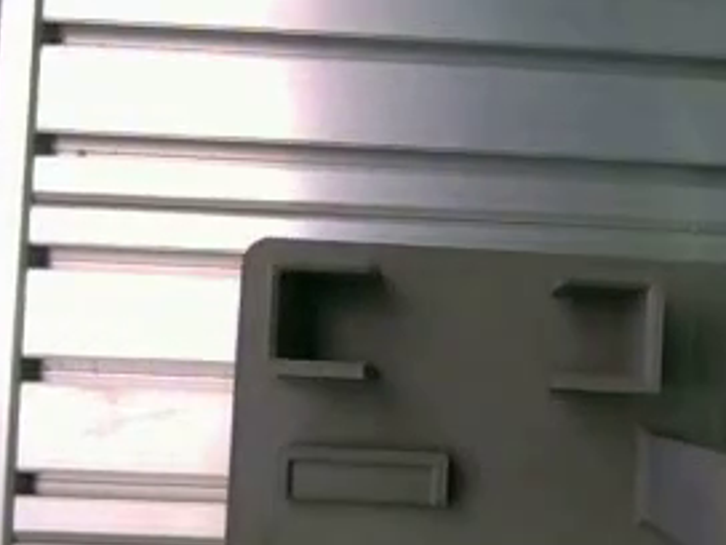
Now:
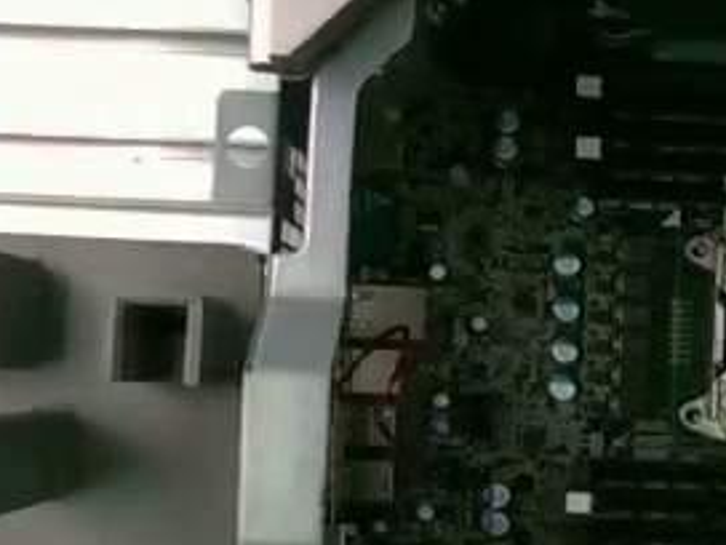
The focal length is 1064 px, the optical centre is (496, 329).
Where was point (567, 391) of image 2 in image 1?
out of view
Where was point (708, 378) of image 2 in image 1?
out of view
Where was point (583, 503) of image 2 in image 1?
out of view
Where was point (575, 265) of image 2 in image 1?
out of view
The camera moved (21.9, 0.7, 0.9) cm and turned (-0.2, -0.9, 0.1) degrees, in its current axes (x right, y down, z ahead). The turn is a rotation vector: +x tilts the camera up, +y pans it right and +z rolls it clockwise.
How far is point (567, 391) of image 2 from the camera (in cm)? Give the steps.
In image 1: out of view, so can't triangulate
Depth by eye ≈ 34.9 cm
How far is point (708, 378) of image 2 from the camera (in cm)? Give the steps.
In image 1: out of view, so can't triangulate
Depth by eye ≈ 35.7 cm
